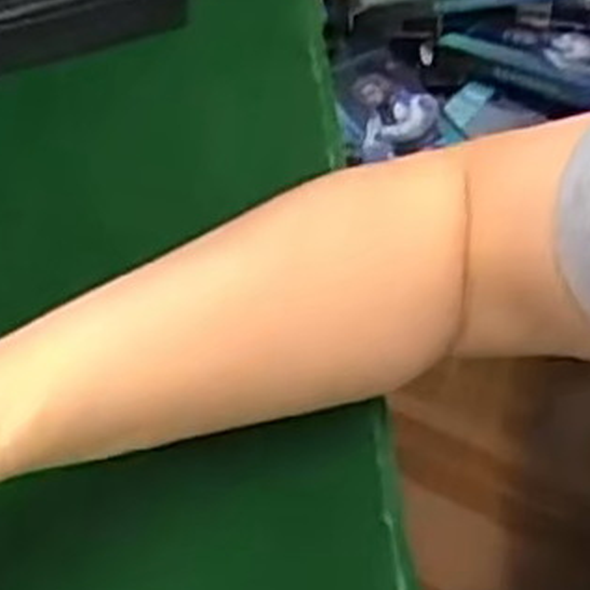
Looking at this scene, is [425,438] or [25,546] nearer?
[25,546]

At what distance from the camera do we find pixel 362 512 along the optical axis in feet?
1.313

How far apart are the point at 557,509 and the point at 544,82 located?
0.419 metres

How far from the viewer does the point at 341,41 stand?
3.175 ft

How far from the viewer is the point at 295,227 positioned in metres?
0.388

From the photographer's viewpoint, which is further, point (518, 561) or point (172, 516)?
point (518, 561)

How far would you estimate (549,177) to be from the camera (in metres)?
0.407

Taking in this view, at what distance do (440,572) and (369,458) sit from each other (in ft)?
1.104

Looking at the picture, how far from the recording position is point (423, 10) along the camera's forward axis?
965mm

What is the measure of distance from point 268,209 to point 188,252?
33 mm

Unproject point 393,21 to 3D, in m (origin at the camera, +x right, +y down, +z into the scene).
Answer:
(0.079, -0.221, 0.965)

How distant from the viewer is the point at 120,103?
63.0 cm

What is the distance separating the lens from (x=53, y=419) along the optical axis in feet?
1.059

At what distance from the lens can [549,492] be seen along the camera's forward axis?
2.072 ft

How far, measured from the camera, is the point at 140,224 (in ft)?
2.392

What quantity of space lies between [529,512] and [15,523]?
1.200 feet

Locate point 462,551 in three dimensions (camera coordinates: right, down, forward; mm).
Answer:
(102, 157, 698)

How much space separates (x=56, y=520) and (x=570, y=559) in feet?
1.258

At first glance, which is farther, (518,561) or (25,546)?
(518,561)

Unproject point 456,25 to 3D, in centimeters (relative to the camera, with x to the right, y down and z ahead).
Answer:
(12.9, -21.6, 95.9)

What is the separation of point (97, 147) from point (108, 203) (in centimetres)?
5.1
